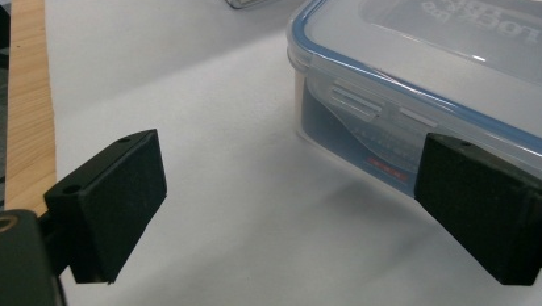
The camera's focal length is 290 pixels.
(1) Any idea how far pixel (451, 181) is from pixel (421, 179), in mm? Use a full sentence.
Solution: The estimated distance from pixel (421, 179) to pixel (451, 181) is 12 mm.
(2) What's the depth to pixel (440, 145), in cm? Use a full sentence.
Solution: Looking through the camera, pixel (440, 145) is about 8.3 cm away.
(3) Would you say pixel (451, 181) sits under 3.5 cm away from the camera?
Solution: No
